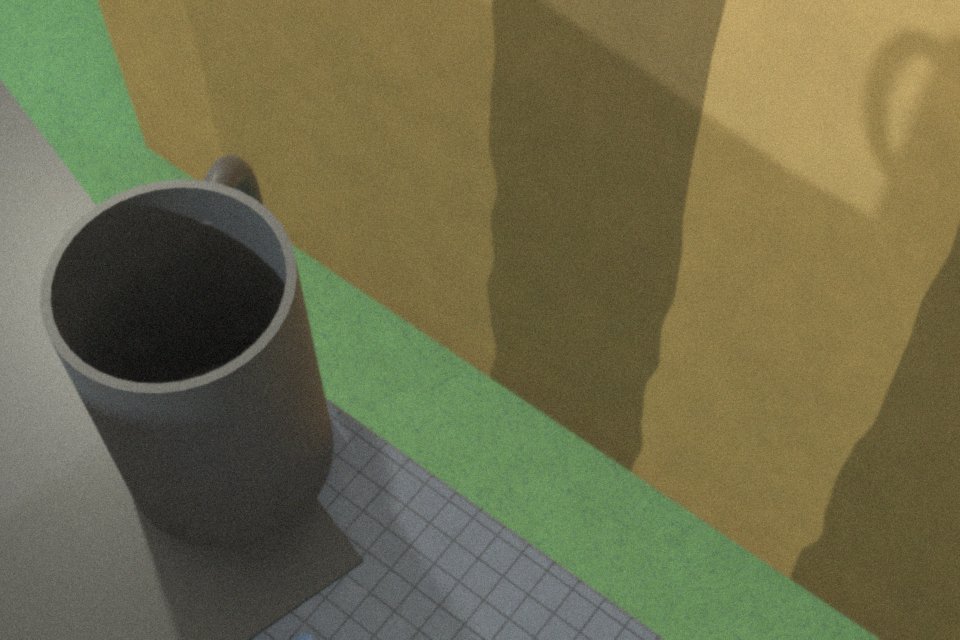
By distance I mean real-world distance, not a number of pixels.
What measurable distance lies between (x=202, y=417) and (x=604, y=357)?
0.746 metres

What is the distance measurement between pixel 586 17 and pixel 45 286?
500mm

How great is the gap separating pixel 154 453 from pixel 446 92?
2.017 ft

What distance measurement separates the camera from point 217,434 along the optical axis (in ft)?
1.350

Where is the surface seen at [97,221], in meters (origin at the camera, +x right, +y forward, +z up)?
(-0.115, 0.419, 0.030)

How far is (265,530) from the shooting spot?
476 mm

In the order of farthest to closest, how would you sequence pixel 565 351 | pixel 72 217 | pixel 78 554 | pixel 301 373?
pixel 565 351, pixel 72 217, pixel 78 554, pixel 301 373

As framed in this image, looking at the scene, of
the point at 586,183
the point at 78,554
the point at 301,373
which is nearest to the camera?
the point at 301,373

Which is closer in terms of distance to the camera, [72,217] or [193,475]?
[193,475]

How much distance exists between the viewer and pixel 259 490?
451 mm

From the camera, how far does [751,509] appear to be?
1.147m

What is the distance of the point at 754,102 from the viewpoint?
2.597 ft

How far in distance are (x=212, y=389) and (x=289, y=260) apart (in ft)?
0.148

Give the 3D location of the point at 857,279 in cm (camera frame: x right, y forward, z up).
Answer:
(22.8, 84.5, 2.4)

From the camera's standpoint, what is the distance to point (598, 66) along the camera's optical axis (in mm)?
861

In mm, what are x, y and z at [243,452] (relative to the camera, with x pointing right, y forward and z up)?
(-72, 427, -40)

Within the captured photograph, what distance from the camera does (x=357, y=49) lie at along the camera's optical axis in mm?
1033

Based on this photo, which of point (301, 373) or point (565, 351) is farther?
point (565, 351)

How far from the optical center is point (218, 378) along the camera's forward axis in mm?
388

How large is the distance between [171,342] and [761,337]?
0.556 metres

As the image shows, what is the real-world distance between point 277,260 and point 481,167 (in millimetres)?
617

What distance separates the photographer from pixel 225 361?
511mm

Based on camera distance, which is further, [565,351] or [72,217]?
[565,351]
